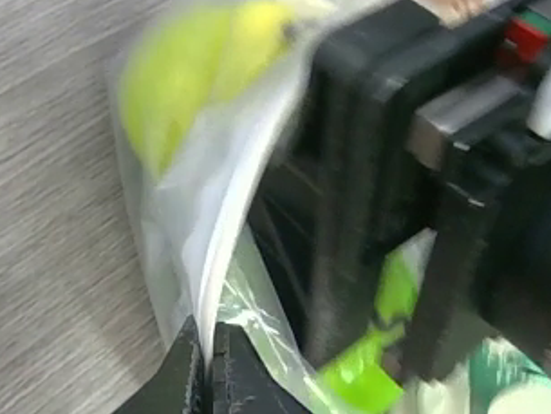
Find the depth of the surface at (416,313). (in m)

I'd say 0.152 metres.

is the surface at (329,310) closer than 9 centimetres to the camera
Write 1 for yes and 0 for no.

0

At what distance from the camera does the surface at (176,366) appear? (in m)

It's 0.115 metres away.

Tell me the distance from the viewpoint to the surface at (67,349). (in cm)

The surface at (67,349) sits about 25.3 centimetres away.

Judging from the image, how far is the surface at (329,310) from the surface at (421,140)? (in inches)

Just about 2.0 inches.

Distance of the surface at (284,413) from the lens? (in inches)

Approximately 3.7 inches.

